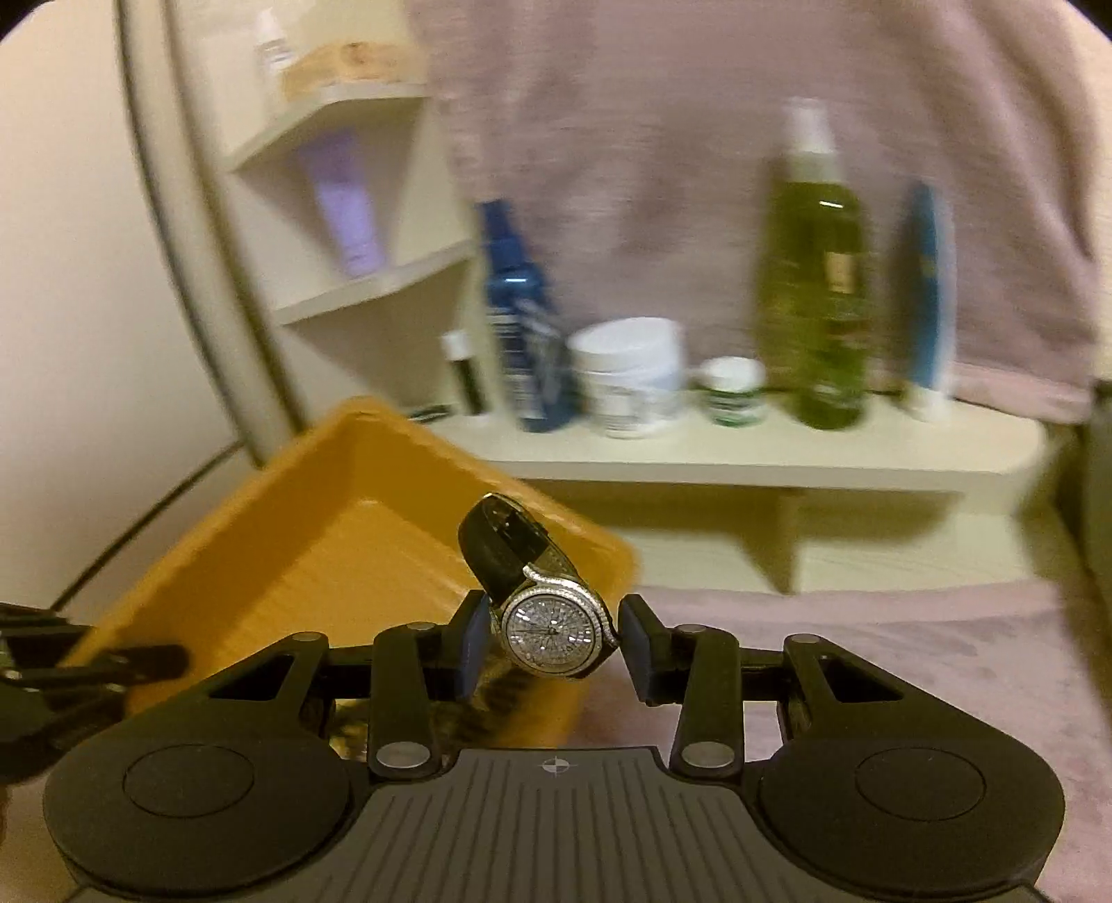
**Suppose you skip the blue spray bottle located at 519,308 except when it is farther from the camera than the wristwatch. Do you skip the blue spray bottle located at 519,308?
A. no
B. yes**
A

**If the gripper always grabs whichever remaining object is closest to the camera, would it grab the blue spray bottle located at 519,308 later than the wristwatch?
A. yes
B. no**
A

